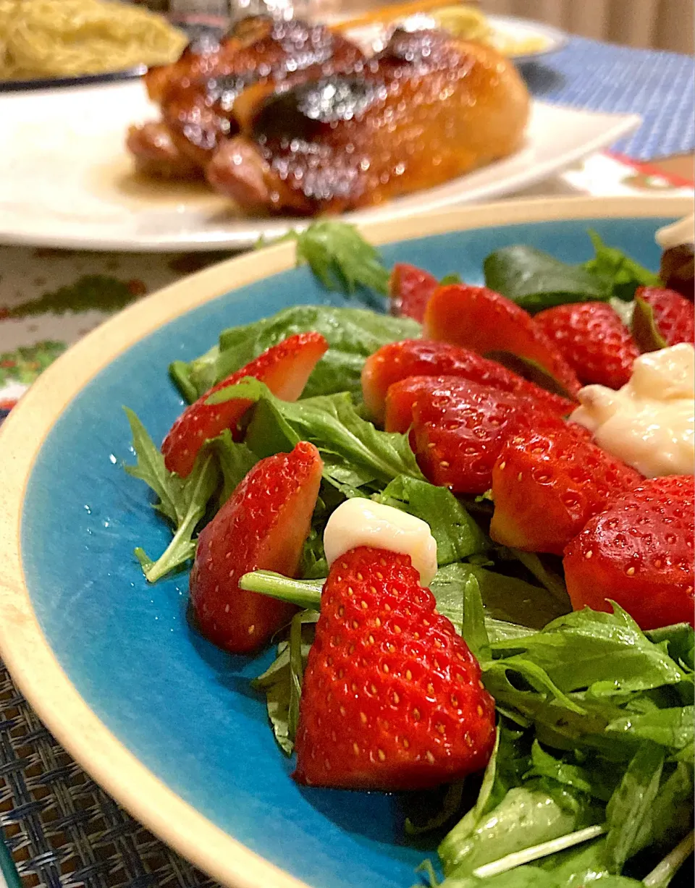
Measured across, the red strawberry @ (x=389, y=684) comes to 2.8 cm.
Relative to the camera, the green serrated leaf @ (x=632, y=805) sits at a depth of 19.8 cm.
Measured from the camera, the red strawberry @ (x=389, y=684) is 20.6 cm away.
